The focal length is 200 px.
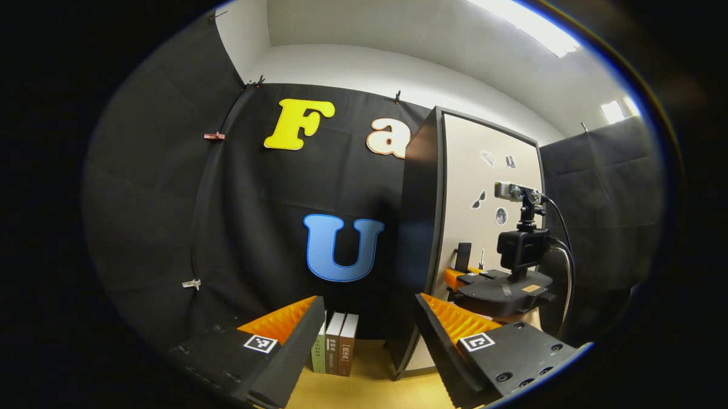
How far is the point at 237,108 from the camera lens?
0.707 m

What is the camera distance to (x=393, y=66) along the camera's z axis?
1.115 meters

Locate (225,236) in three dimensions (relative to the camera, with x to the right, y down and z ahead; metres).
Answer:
(-0.570, 0.146, 0.641)

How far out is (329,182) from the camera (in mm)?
792

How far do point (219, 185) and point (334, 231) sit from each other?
21.81 inches

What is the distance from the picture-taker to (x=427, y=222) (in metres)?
0.433

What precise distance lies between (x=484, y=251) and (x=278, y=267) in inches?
28.26

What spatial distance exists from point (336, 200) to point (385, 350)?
74.9 centimetres

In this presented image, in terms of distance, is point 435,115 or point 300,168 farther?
point 300,168

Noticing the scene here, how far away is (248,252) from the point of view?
663mm

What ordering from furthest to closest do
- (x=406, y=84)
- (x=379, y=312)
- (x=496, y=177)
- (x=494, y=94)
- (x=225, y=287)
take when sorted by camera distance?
(x=494, y=94) → (x=406, y=84) → (x=379, y=312) → (x=225, y=287) → (x=496, y=177)

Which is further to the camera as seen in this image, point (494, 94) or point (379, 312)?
point (494, 94)

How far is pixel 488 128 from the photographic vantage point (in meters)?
0.414

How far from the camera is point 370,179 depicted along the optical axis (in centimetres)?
84.0

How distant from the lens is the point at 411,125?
950mm

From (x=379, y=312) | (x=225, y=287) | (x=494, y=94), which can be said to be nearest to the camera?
(x=225, y=287)

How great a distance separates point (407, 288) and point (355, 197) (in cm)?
46.4

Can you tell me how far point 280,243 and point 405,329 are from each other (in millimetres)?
570

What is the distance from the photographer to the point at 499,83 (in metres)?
1.320

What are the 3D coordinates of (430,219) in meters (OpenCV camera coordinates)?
(0.150, 0.038, 0.421)

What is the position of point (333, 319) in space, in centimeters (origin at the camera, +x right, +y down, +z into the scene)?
(-10.0, 41.7, 51.7)

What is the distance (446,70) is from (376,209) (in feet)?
5.605
